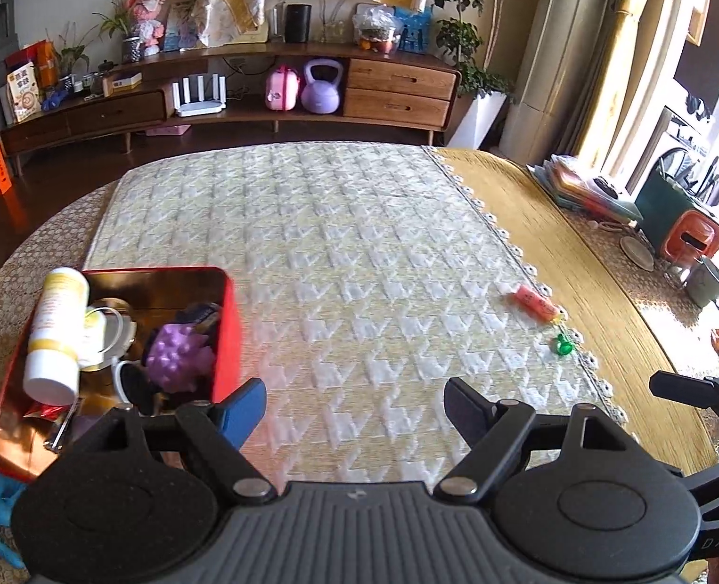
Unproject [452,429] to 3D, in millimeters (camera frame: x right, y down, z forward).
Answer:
(74, 109, 259)

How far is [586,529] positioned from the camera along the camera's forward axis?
40 millimetres

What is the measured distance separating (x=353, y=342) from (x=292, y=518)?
10.06 inches

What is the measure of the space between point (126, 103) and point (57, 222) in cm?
132.3

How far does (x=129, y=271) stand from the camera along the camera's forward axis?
245 millimetres

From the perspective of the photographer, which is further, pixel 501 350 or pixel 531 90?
pixel 531 90

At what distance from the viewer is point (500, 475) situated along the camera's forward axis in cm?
6.2

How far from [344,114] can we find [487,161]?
1110mm

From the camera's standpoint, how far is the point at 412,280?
36.6 centimetres

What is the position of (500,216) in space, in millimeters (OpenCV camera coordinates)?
(208, -112, 484)

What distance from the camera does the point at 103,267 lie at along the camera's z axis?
322 millimetres

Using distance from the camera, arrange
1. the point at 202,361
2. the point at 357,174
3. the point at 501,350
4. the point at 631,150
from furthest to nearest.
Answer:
the point at 631,150
the point at 357,174
the point at 501,350
the point at 202,361

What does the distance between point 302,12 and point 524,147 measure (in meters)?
1.336

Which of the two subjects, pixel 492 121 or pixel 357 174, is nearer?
pixel 357 174

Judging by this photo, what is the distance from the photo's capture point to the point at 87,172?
1.294 metres

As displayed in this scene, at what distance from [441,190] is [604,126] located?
57.97 inches

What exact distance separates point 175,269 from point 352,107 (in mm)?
1482

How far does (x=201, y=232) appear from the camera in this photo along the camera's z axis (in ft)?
1.235

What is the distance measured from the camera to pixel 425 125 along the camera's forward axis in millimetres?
1577

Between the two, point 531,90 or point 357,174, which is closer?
point 357,174

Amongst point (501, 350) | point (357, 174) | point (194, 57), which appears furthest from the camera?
point (194, 57)

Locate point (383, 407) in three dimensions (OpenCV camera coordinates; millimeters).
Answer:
(19, 90, 266)

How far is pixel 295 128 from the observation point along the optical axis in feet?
5.353
